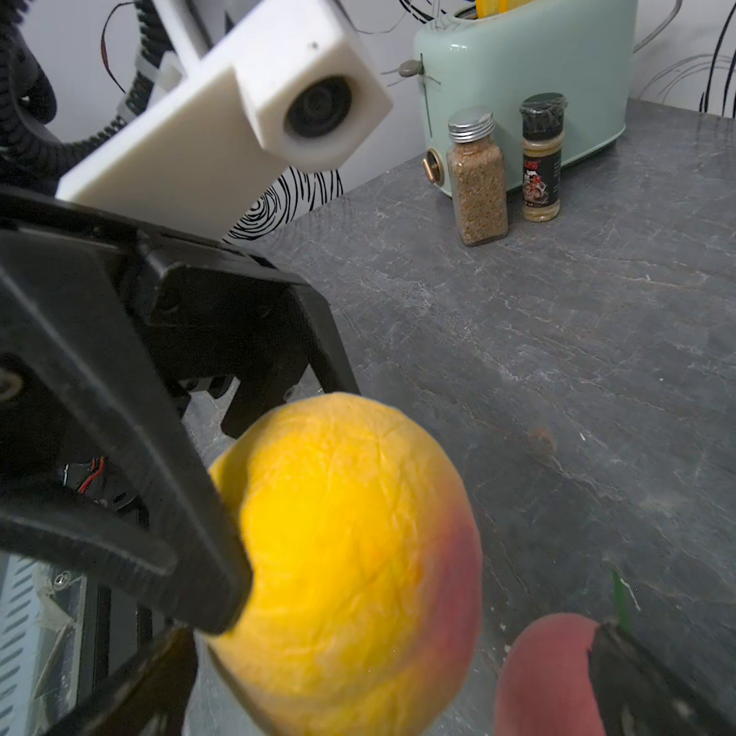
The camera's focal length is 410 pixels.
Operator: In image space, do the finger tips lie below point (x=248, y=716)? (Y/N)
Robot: N.
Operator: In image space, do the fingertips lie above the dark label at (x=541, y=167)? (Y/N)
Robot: N.
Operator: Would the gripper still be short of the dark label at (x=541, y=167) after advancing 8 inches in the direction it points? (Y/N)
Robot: Y
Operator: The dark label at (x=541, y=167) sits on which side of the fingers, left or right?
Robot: Right, judging by the image.
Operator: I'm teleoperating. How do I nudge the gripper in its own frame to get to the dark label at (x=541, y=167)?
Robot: It's 5.7 inches to the right, 2.8 inches up and 15.2 inches forward.
